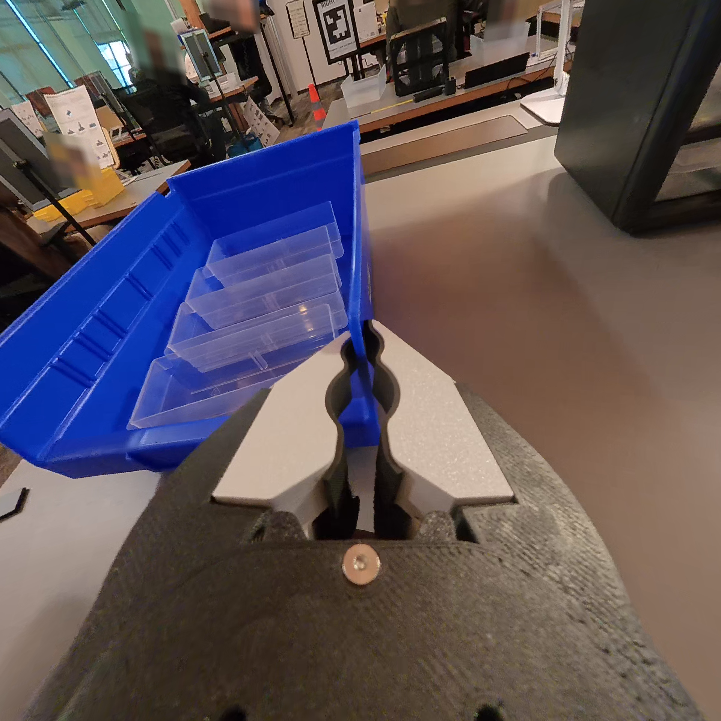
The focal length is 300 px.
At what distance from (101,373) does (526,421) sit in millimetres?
282

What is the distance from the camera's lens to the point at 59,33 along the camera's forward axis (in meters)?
4.580

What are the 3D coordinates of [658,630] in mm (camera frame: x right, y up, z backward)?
(112, -102, -114)

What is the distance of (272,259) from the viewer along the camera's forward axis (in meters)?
0.313

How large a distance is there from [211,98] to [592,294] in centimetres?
431.2

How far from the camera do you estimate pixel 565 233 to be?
26.9 cm

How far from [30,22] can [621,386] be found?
826.4 centimetres

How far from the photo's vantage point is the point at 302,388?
9.4 cm

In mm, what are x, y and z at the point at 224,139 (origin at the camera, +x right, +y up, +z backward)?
(-1578, 2567, -3507)

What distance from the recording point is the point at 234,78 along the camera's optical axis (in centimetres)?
318.7

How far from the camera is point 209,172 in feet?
1.032

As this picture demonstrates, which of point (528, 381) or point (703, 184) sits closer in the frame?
point (528, 381)

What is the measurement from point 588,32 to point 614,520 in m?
0.374

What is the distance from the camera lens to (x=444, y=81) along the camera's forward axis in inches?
56.09

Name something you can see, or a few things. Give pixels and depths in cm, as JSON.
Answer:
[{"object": "grey table", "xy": [507, 292], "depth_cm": 24.2}, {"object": "black cabinet", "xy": [632, 117], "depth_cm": 21.3}, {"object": "blue bin", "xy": [117, 312], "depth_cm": 23.7}]

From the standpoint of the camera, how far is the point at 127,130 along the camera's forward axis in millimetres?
3184

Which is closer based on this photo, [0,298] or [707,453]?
[707,453]
